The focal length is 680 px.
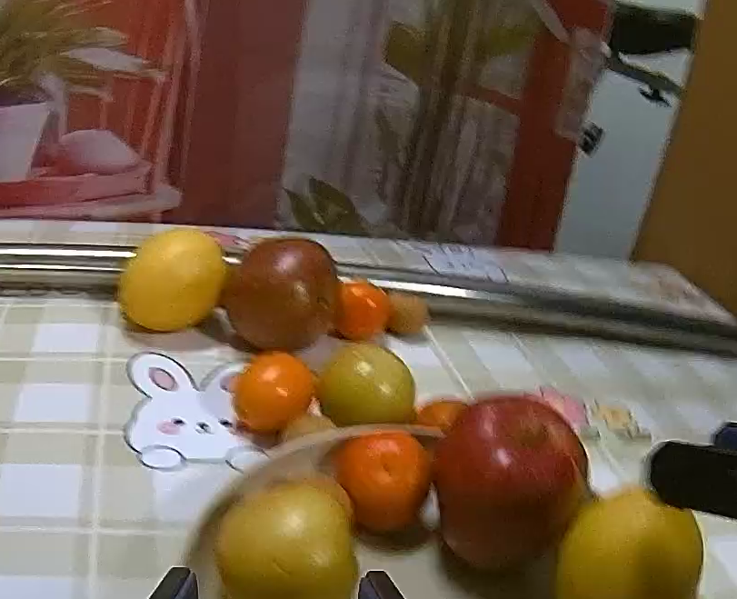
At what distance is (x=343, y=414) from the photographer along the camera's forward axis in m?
0.295

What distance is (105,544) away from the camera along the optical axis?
218mm

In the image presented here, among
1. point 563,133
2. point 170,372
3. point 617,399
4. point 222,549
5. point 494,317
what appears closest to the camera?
point 222,549

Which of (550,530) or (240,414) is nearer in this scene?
(550,530)

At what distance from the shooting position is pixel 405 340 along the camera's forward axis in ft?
1.369

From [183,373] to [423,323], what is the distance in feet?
0.504

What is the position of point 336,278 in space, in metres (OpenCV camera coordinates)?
(-0.017, -0.011, 0.370)

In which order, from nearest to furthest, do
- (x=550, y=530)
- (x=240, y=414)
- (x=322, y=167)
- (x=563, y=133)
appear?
(x=550, y=530)
(x=240, y=414)
(x=322, y=167)
(x=563, y=133)

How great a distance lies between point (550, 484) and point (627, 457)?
157 mm

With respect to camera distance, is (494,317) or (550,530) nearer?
(550,530)

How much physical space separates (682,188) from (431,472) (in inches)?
24.25

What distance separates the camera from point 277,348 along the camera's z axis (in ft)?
1.161

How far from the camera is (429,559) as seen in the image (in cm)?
24.1

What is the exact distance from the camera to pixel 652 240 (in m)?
0.760

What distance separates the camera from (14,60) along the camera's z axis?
0.581 meters

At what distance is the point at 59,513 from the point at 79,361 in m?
0.112

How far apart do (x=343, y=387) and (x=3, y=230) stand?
32.3cm

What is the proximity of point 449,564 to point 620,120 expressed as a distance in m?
1.034

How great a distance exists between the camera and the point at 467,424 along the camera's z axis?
238 mm

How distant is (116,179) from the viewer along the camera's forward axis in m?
0.683

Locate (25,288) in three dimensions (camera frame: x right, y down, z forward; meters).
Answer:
(-0.207, -0.013, 0.377)

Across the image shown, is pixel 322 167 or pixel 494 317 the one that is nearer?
pixel 494 317

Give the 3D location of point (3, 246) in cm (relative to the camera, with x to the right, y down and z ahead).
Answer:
(-21.8, -3.9, 36.8)
